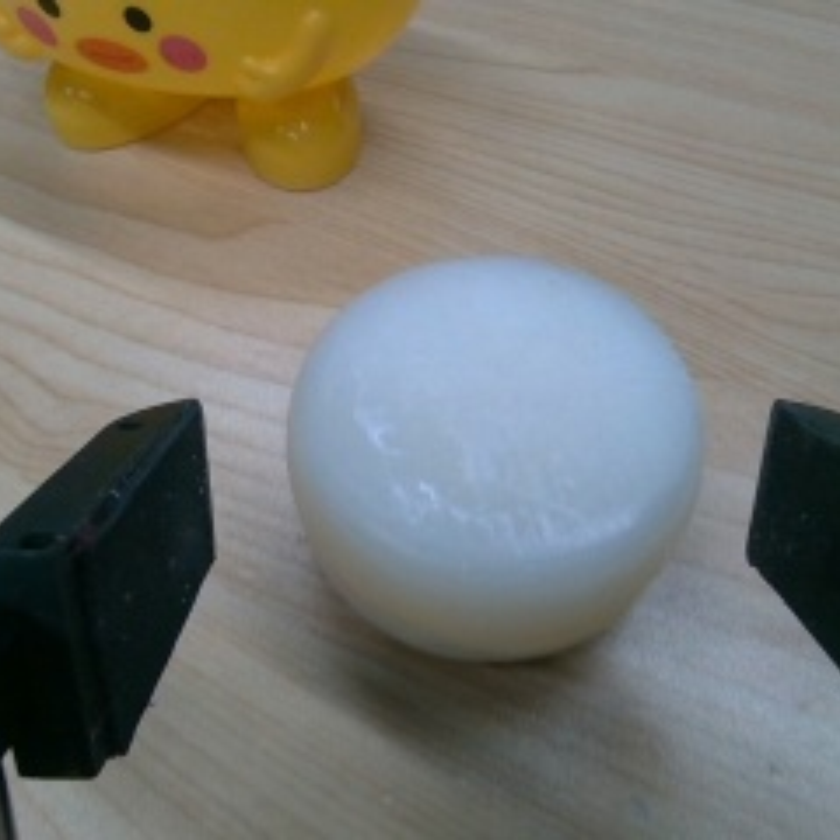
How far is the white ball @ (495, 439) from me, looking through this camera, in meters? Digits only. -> 0.111
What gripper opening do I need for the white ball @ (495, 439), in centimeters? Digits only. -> 6.1
